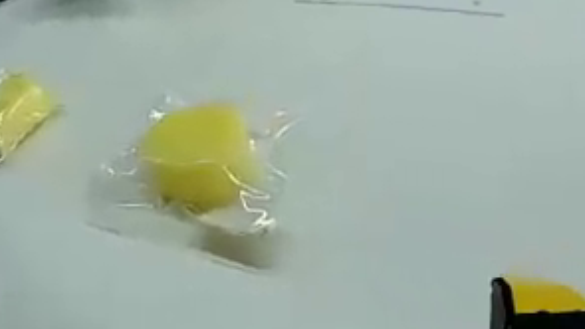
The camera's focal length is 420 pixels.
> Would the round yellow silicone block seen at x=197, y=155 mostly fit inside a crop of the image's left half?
Yes
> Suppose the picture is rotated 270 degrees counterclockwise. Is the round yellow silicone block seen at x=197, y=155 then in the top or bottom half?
Top
